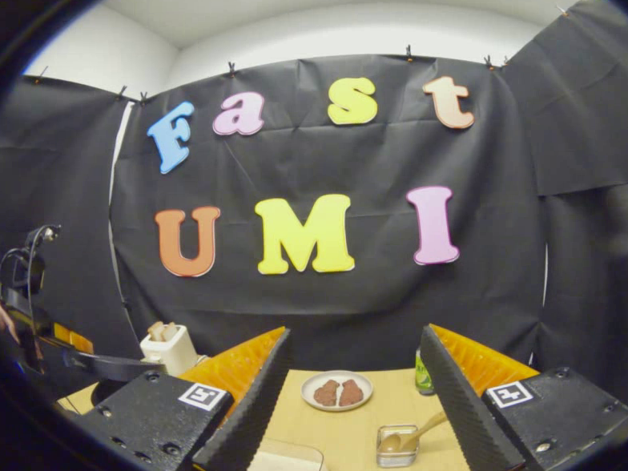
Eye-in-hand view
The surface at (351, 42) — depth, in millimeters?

Approximately 913mm.

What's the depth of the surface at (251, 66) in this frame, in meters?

Approximately 0.953m.

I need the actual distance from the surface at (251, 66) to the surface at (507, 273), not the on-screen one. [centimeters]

Approximately 151.3cm.

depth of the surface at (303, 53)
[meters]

Approximately 0.941m.

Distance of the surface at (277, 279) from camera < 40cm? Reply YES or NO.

NO.

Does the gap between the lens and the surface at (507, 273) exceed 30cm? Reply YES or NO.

YES.

